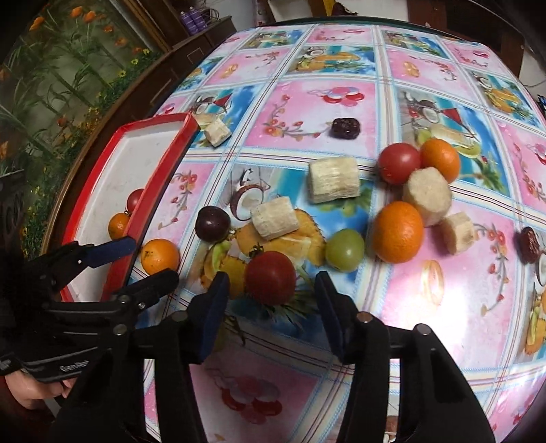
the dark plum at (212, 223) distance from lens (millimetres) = 146
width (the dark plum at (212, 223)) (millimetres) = 26
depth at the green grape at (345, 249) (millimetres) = 111
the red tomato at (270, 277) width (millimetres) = 30
